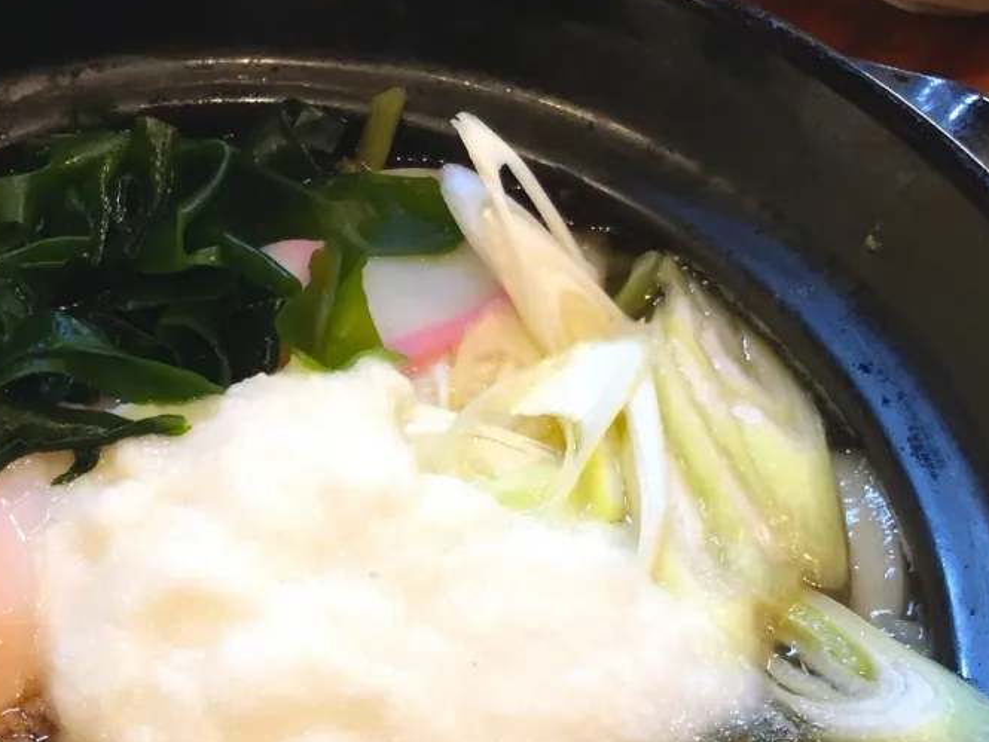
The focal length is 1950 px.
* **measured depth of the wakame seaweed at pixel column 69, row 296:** 27.9 centimetres
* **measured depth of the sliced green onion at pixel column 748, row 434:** 27.0 centimetres
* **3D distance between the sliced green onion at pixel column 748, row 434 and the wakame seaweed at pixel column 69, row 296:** 9.8 centimetres
